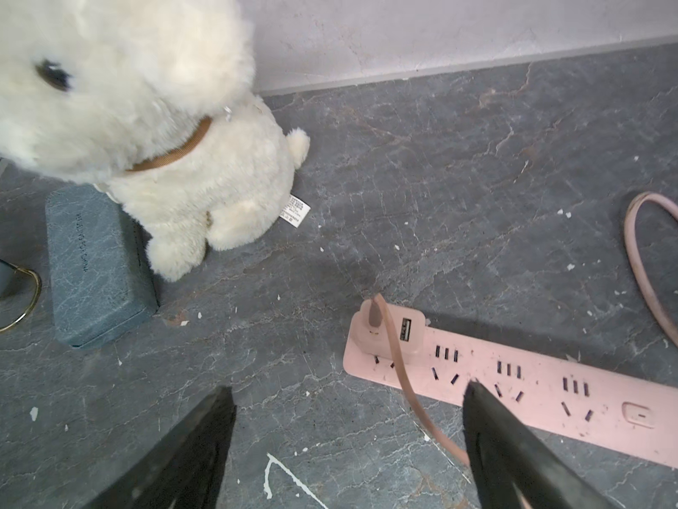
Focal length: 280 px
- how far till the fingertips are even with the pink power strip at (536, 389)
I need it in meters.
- I'd say 0.067 m.
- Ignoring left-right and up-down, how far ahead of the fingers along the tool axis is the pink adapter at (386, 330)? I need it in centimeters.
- That'd be 6.7 cm.
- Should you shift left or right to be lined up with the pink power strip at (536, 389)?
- Pretty sure it's right.
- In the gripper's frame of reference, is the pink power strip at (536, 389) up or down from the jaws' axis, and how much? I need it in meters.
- It's 0.080 m down.
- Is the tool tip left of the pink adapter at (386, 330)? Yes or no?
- Yes.
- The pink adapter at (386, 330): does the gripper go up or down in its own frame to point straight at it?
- It's down.
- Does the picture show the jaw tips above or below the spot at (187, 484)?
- In the picture, the jaw tips are above the spot at (187, 484).
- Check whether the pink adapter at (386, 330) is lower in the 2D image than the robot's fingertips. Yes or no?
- No.
